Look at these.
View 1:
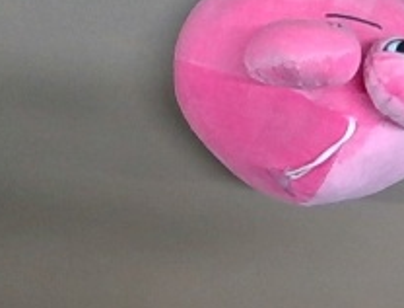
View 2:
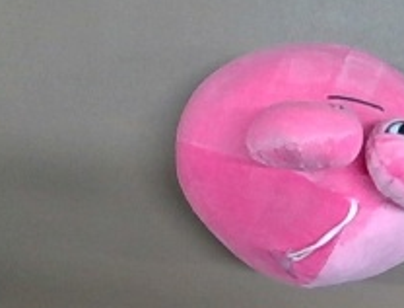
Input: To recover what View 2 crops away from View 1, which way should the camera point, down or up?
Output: Down.
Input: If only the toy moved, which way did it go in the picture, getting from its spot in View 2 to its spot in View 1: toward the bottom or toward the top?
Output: Toward the top.
